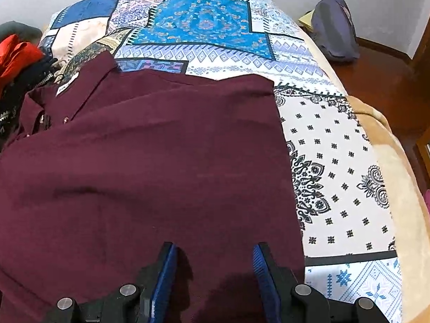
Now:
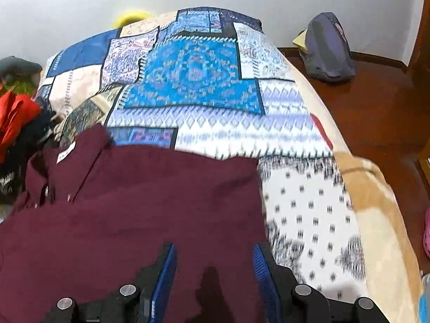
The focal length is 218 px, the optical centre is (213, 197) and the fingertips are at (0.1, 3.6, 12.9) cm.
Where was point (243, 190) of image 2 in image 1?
[260, 102]
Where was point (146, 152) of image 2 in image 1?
[155, 74]
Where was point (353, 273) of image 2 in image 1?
[377, 199]
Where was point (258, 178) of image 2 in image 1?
[273, 103]
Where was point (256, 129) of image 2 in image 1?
[267, 68]
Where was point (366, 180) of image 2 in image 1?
[376, 125]
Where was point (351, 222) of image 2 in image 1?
[369, 152]
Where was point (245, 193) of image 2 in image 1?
[262, 108]
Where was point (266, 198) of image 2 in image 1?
[282, 120]
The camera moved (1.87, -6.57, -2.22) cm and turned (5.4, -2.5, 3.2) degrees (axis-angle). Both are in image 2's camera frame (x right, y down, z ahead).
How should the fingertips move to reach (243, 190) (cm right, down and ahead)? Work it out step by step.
Same point in image 1: (260, 102)
Lens distortion: too large to triangulate
Estimated depth ≈ 22.6 cm
Right of the camera = (x - centre x) · depth / focal length = (243 - 213) · 22.6 / 218 = 3.1 cm
Down from the camera = (y - centre y) · depth / focal length = (190 - 197) · 22.6 / 218 = -0.7 cm
Offset = (right, down, depth) - fingertips = (3.1, -0.7, 22.6) - (0.1, 3.6, 12.9) = (3.0, -4.3, 9.7) cm
Between the fingers? no
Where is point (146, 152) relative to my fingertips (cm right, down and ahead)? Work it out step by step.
Same point in image 1: (155, 74)
Lens distortion: too large to triangulate
Estimated depth ≈ 26.3 cm
Right of the camera ≈ -8.5 cm
Down from the camera ≈ -5.6 cm
Offset = (right, down, depth) - fingertips = (-8.5, -5.6, 26.3) - (0.1, 3.6, 12.9) = (-8.6, -9.2, 13.4) cm
Between the fingers? no
